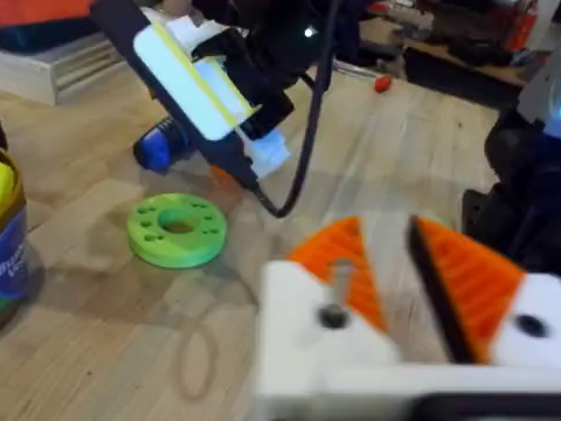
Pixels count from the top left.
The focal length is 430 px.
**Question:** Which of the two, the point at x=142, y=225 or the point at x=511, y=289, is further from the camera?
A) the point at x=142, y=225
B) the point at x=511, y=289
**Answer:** A

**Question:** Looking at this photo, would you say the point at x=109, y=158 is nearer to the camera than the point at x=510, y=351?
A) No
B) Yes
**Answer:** A

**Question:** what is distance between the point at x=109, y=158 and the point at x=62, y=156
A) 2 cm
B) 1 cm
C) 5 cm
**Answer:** C

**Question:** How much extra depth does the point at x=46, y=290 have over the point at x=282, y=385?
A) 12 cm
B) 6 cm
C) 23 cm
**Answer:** C

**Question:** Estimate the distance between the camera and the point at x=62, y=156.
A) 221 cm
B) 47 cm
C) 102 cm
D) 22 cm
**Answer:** B

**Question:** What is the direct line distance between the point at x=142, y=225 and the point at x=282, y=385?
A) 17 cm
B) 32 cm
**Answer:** B

